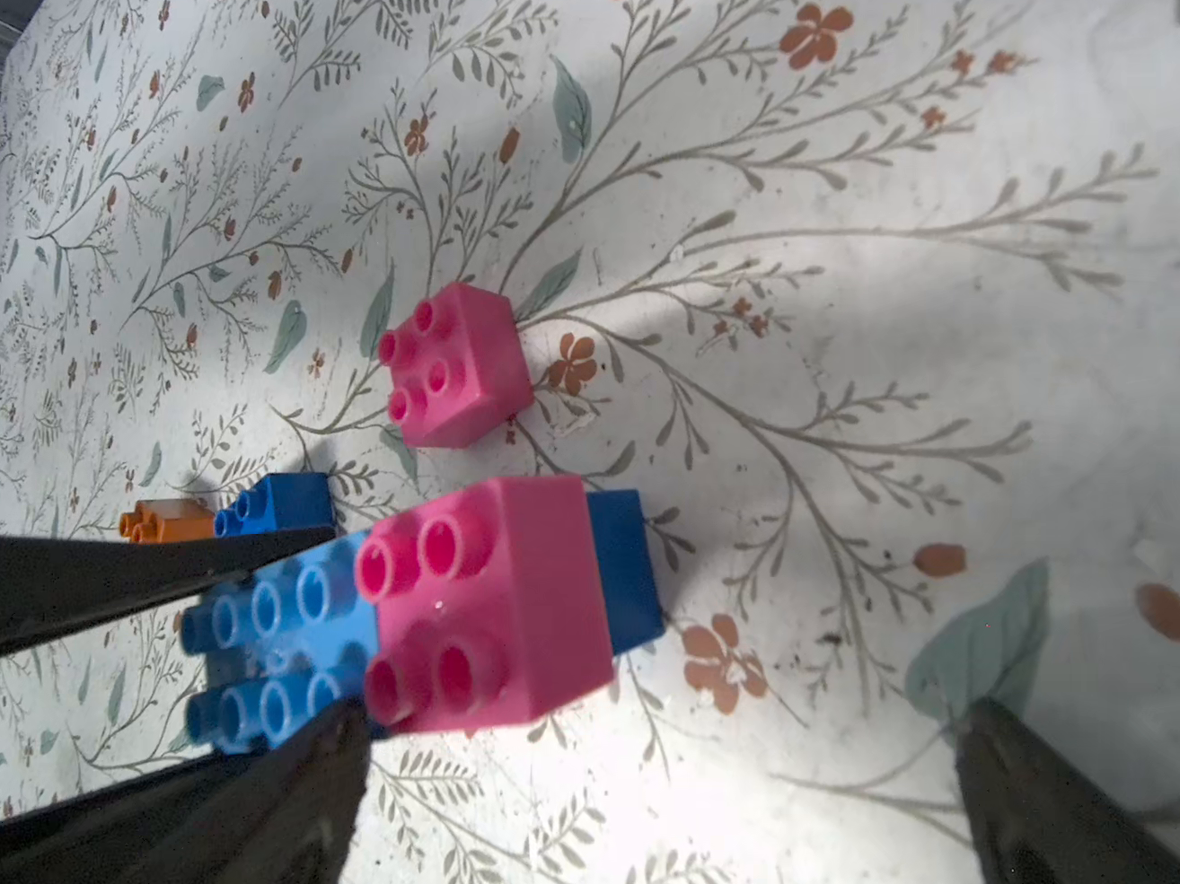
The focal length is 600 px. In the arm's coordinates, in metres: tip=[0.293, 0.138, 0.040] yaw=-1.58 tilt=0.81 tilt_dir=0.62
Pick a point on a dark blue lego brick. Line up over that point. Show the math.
Dark blue lego brick: pixel (615, 507)
Going straight down, the gripper lands at: (759, 678)
Offset right in the image ≈ -0.027 m
Offset up in the image ≈ 0.032 m
Image right, in the arm's axes = (cos(yaw), sin(yaw)) = (cos(-1.58), sin(-1.58)) = (-0.009, -1.000)
Image up, in the arm's axes = (-sin(yaw), cos(yaw)) = (1.000, -0.009)
Move = offset right * image right + offset up * image up = -0.027 * (-0.009, -1.000) + 0.032 * (1.000, -0.009) = (0.032, 0.027) m
Target = tip + move = (0.293, 0.138) + (0.032, 0.027) = (0.325, 0.165) m
Distance to move = sqrt(0.032^2 + 0.027^2) = 0.042 m
Lined up before moving (within 0.02 m)? 0.042 >= 0.02, so no
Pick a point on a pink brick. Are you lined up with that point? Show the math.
Pink brick: pixel (477, 571)
Going straight down, the gripper lands at: (759, 678)
Offset right in the image ≈ -0.017 m
Offset up in the image ≈ 0.024 m
Image right, in the arm's axes = (cos(yaw), sin(yaw)) = (cos(-1.58), sin(-1.58)) = (-0.009, -1.000)
Image up, in the arm's axes = (-sin(yaw), cos(yaw)) = (1.000, -0.009)
Move = offset right * image right + offset up * image up = -0.017 * (-0.009, -1.000) + 0.024 * (1.000, -0.009) = (0.024, 0.017) m
Target = tip + move = (0.293, 0.138) + (0.024, 0.017) = (0.317, 0.155) m
Distance to move = sqrt(0.024^2 + 0.017^2) = 0.029 m
Lined up (within 0.02 m)? 0.029 >= 0.02, so no
